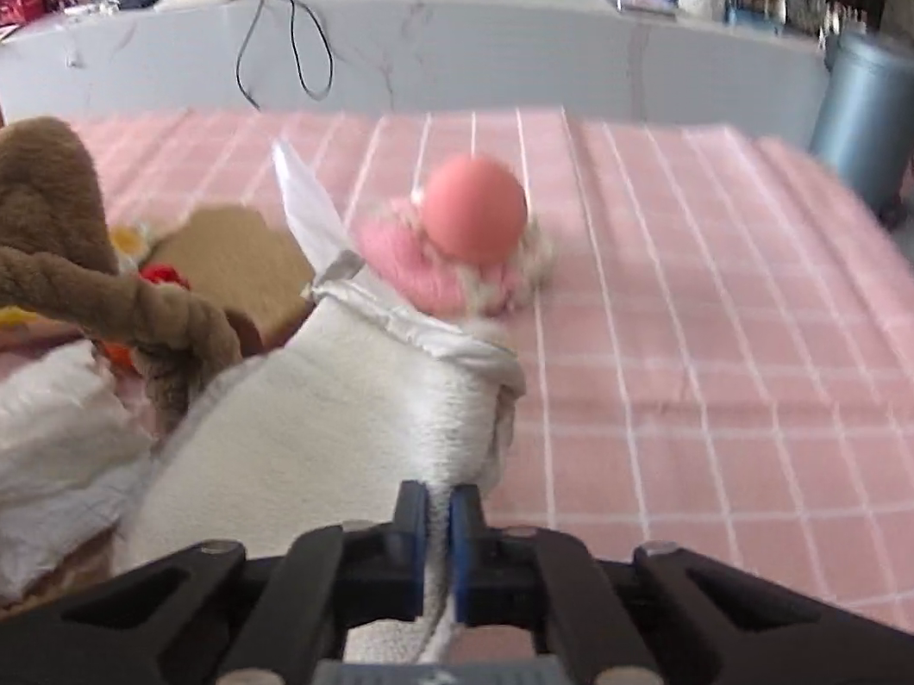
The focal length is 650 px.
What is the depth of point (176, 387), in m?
0.231
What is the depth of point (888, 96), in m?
1.023
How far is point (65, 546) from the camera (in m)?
0.218
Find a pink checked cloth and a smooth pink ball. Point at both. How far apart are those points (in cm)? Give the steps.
Pink checked cloth: pixel (709, 326), depth ≈ 33.7 cm
Smooth pink ball: pixel (474, 206), depth ≈ 29.7 cm
Offset across the image ≈ 14.3 cm
Depth offset = 33.7 − 29.7 = 4.0 cm
Distance = √(offset across the image² + depth offset²) = √(14.3² + 4.0²) = 14.8 cm
